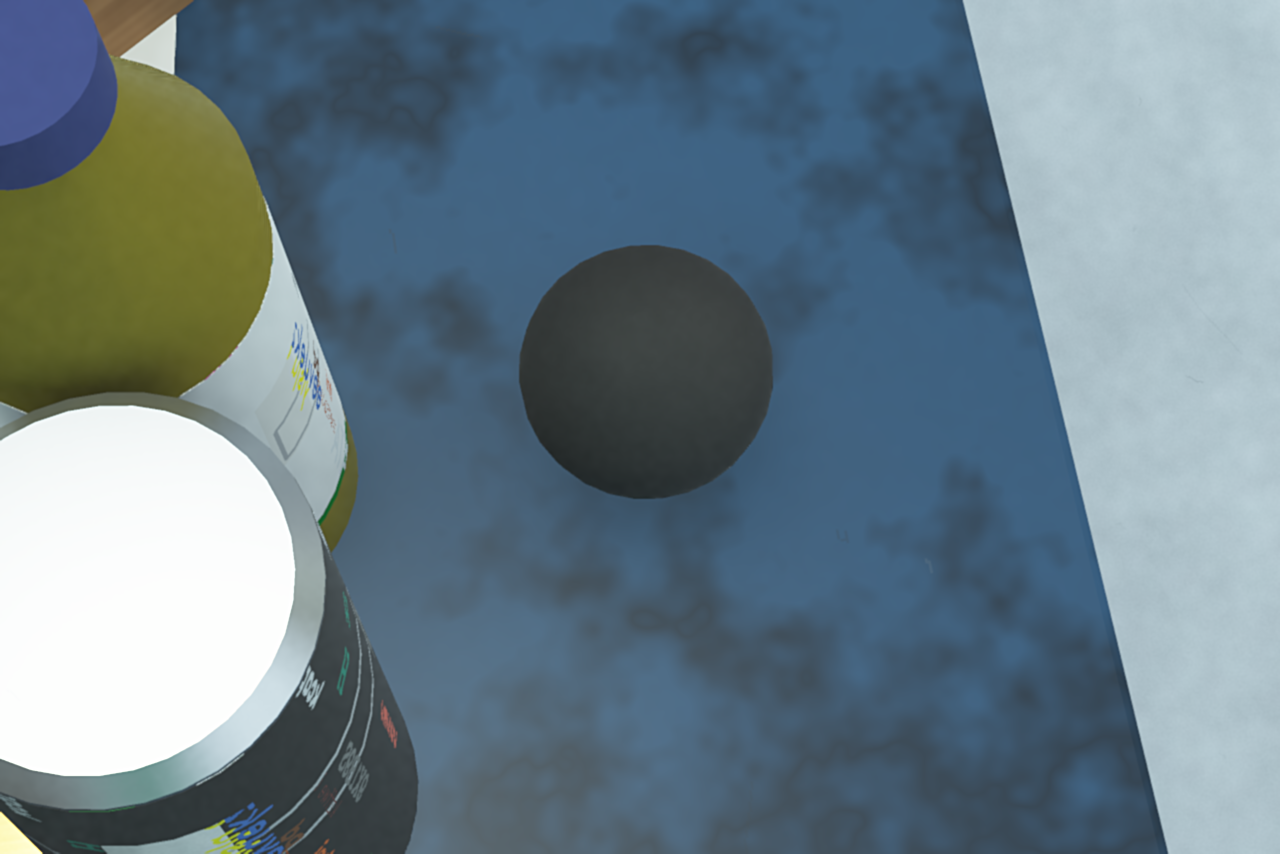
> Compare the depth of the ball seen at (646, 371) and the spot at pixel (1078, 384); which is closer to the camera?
the ball seen at (646, 371)
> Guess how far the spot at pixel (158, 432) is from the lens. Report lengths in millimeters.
about 424mm
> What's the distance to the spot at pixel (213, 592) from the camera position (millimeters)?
about 414mm
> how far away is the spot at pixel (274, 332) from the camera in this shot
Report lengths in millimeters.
about 467mm
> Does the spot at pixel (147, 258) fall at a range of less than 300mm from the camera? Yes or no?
no
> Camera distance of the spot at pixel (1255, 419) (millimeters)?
about 1292mm
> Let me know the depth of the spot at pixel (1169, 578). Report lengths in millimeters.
about 1264mm
